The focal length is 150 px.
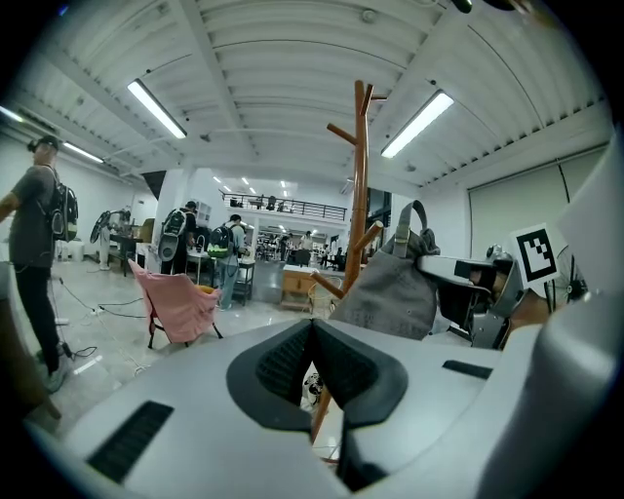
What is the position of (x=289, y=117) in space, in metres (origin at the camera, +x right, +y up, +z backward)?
(-0.353, 1.992, -1.780)

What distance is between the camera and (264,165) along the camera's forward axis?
2.92m

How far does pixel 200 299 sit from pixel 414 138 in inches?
139.65

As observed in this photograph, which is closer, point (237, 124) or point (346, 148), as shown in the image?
point (237, 124)

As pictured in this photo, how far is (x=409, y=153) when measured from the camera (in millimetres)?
2154

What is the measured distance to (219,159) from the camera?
2.76 metres

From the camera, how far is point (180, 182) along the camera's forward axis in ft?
8.89

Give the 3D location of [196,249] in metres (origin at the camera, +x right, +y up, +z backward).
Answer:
(-2.721, -0.032, -2.940)

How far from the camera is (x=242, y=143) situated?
2.20 meters

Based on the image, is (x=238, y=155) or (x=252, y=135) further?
(x=238, y=155)

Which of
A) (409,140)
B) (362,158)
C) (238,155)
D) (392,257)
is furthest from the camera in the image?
(238,155)

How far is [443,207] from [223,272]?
457.3 cm

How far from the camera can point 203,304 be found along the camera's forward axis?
114.9 cm

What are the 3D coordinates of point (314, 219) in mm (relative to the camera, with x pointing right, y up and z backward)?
(81, 1173, -5893)

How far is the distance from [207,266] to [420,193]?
5.59 m

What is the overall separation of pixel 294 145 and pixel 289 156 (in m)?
0.40

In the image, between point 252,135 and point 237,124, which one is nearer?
point 237,124

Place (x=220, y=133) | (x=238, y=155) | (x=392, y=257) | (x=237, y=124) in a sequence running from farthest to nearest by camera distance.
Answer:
1. (x=238, y=155)
2. (x=220, y=133)
3. (x=237, y=124)
4. (x=392, y=257)

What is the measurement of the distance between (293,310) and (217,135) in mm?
3709

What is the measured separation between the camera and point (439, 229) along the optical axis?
2.69 m

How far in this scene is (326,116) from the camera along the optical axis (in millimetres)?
1714

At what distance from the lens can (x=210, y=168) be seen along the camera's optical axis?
2.91m

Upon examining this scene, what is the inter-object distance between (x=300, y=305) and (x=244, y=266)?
132.4 cm
